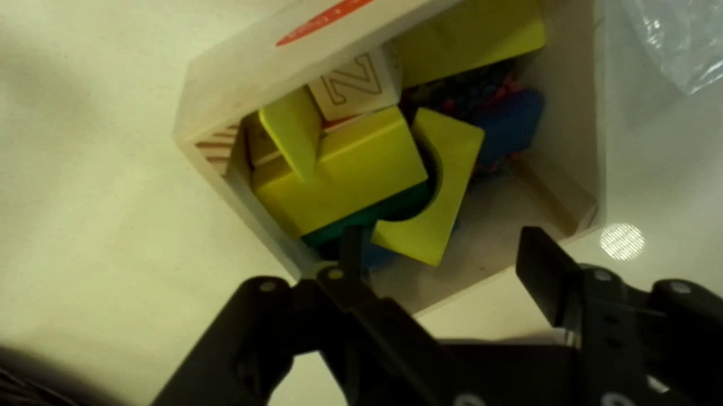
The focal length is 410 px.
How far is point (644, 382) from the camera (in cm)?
7.4
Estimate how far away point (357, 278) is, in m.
0.121
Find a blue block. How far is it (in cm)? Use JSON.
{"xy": [510, 121], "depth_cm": 18.6}
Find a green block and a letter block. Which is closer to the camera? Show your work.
Green block: at (367, 214), depth ≈ 17.2 cm
Letter block: at (356, 84), depth ≈ 14.4 cm
Compare the depths: 14.4 < 17.2
Answer: letter block
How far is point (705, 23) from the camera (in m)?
0.208
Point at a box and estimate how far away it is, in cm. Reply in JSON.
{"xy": [253, 74], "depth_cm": 12.4}
